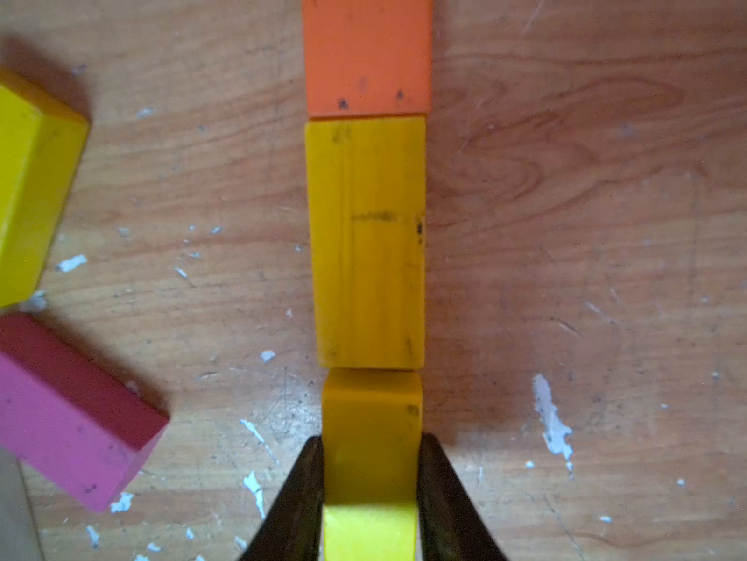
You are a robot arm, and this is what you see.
Prompt: Distance between end-effector fingertips and the small yellow block at [371, 400], in mm? Use a full sentence.
Response: The distance from the fingertips to the small yellow block at [371, 400] is 24 millimeters.

Prompt: In camera terms, does the TCP go up or down to point at the orange block at [368, 39]? Use a full sentence.
Response: Aiming the end effector at the orange block at [368, 39] requires, in the camera image, a move up.

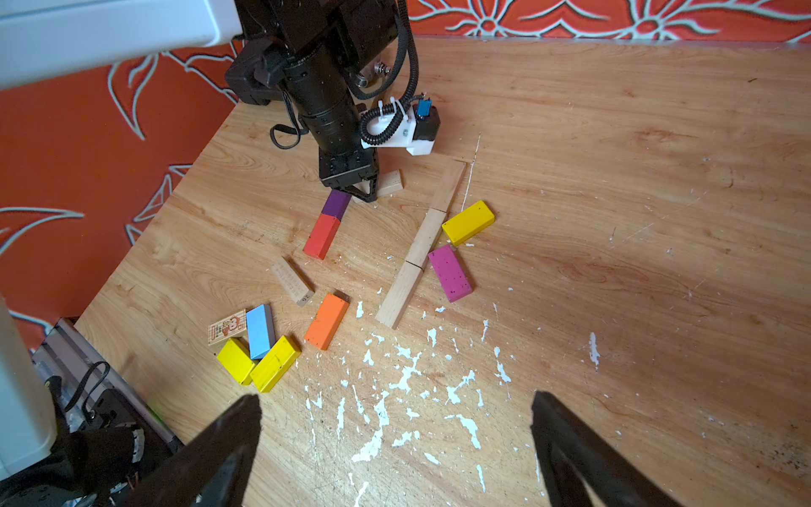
Prompt: Distance between end-effector fingertips and the yellow block at [477, 217], in mm? Use a full sentence.
Response: The distance from the fingertips to the yellow block at [477, 217] is 291 millimeters.

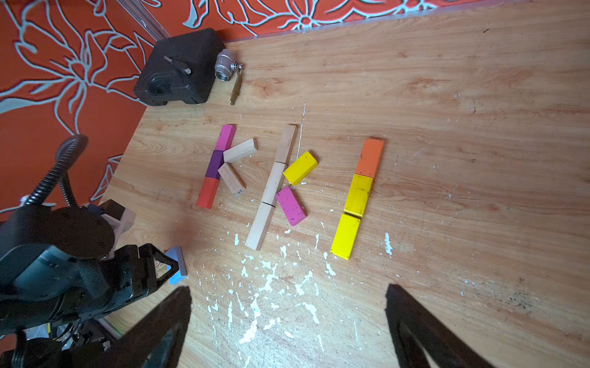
Prompt: Distance between end-effector fingertips and the orange block at [367, 165], in mm? Use a full sentence.
Response: The distance from the fingertips to the orange block at [367, 165] is 274 millimeters.

